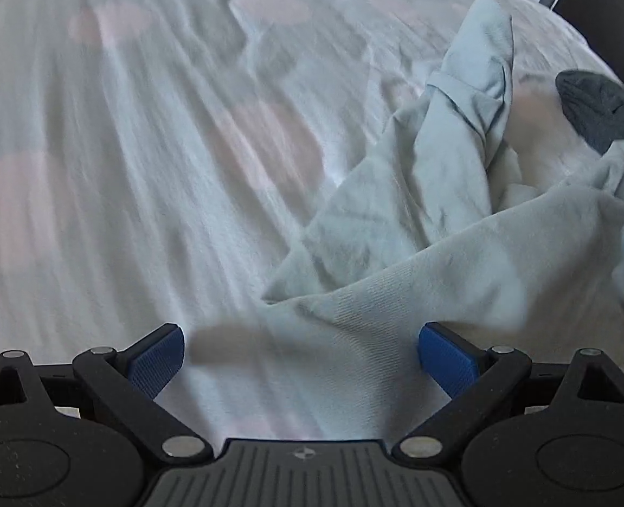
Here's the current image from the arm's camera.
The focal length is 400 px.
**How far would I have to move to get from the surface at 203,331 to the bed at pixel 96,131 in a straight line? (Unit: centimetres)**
Around 13.0 centimetres.

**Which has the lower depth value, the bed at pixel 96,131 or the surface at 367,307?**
the surface at 367,307

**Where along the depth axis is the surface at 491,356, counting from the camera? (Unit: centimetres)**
The surface at 491,356 sits about 10.6 centimetres away.

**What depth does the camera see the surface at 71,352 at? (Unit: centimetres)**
I'd estimate 14.1 centimetres.

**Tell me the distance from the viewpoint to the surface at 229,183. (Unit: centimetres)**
That's 20.4 centimetres.

